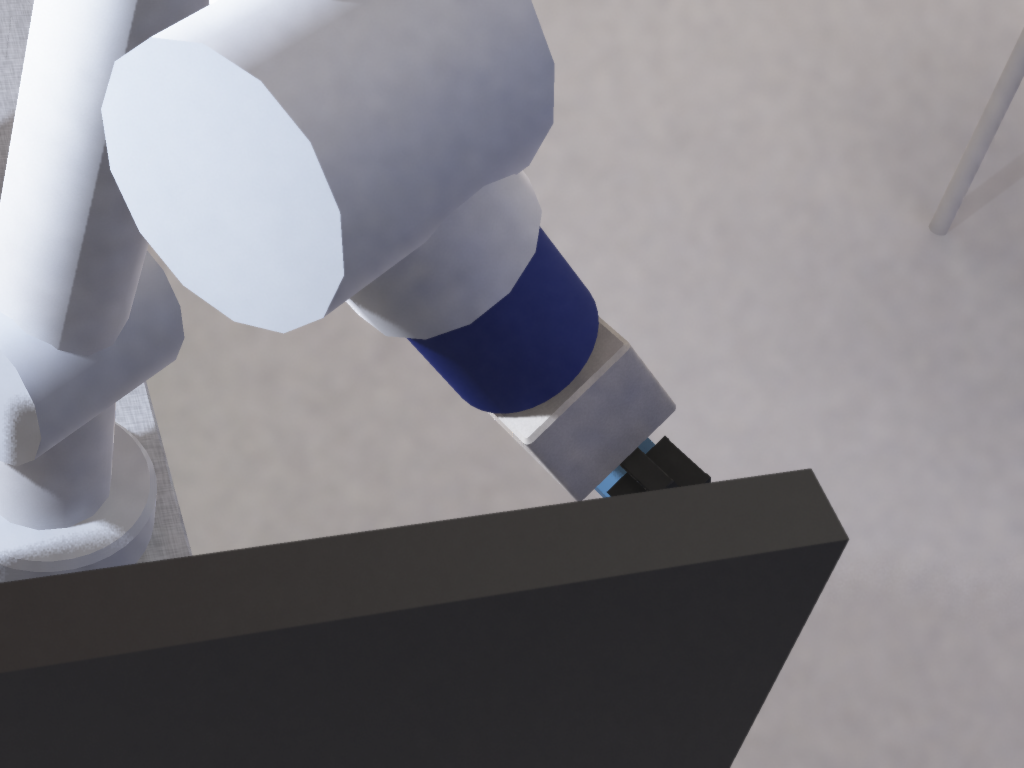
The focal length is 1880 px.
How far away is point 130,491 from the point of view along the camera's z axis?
104.7 cm

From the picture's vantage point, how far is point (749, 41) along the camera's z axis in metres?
2.92

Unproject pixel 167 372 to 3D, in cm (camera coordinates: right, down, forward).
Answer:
(-40.8, -1.4, 222.9)

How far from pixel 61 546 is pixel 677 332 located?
1512mm

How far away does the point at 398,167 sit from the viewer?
1.697 feet

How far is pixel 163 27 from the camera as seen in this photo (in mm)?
752

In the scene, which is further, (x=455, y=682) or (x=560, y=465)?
(x=560, y=465)

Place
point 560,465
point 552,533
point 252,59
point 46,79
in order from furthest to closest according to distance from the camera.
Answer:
point 46,79 > point 560,465 > point 252,59 > point 552,533

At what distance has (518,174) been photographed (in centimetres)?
59.3

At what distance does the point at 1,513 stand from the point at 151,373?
0.405 ft

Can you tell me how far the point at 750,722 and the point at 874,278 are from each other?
2.20 meters

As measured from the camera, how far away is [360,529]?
212.6cm

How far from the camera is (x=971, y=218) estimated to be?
272.8cm

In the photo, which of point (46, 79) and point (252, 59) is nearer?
point (252, 59)

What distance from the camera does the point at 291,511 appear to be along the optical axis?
6.969 feet

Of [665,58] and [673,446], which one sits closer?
[673,446]

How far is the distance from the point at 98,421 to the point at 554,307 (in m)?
0.43

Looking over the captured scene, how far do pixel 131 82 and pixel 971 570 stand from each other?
1.88 meters

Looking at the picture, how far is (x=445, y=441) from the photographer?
2240 mm

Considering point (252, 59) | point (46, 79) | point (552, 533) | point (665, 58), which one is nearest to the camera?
point (552, 533)

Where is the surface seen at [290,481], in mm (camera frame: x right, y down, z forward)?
(-253, 112, 2153)

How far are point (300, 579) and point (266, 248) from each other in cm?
18.0

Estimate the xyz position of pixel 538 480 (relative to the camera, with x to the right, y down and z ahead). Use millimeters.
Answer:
(31, 114, 2227)
